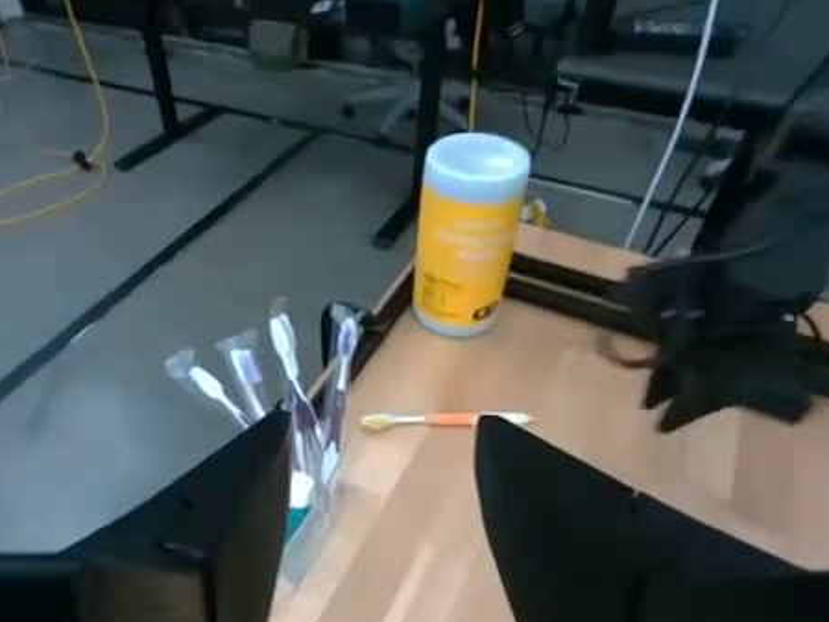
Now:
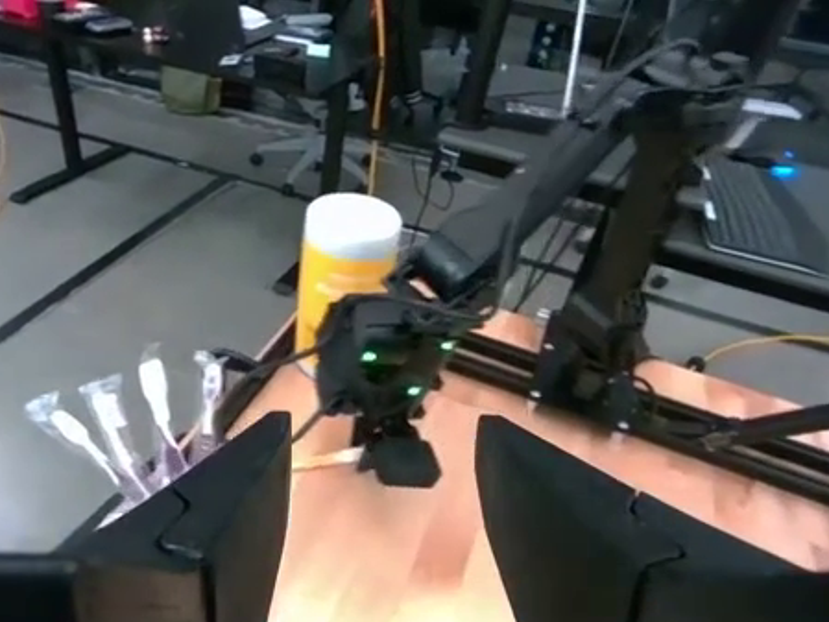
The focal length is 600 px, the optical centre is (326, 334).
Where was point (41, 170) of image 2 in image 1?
[140, 137]
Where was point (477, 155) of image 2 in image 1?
[602, 84]
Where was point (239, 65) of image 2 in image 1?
[330, 11]
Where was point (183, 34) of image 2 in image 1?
out of view
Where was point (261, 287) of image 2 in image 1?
[360, 241]
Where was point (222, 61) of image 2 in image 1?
[313, 8]
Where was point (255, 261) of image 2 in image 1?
[353, 214]
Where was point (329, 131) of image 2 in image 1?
[424, 75]
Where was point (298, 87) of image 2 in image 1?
[391, 29]
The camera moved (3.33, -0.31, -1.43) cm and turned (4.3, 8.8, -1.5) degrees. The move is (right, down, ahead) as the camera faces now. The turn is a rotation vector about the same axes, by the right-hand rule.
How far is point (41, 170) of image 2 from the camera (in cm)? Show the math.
Match in image 1: (140, 137)
Lens distortion: small
Without the rotation = (140, 137) rotated by (-4.3, -8.8, 1.5) degrees = (44, 169)
Shift in x = 44 − 41 = 3 px, too small to triangulate
Depth by eye ≈ 292.0 cm
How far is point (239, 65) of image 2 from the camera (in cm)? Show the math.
Match in image 1: (330, 11)
Lens distortion: small
Without the rotation = (330, 11) rotated by (-4.3, -8.8, 1.5) degrees = (246, 63)
Shift in x = 246 − 239 = 7 px, too small to triangulate
Depth by eye ≈ 198.8 cm
